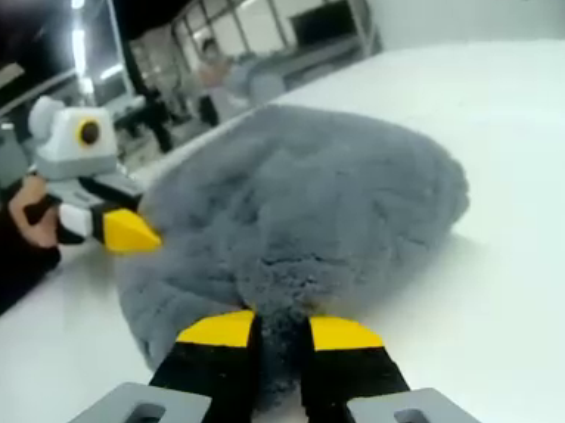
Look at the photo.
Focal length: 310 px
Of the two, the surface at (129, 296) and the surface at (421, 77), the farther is the surface at (421, 77).
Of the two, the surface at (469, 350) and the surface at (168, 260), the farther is the surface at (168, 260).
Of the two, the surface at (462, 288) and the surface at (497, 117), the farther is the surface at (497, 117).
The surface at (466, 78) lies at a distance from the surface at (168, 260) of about 54.2 cm.
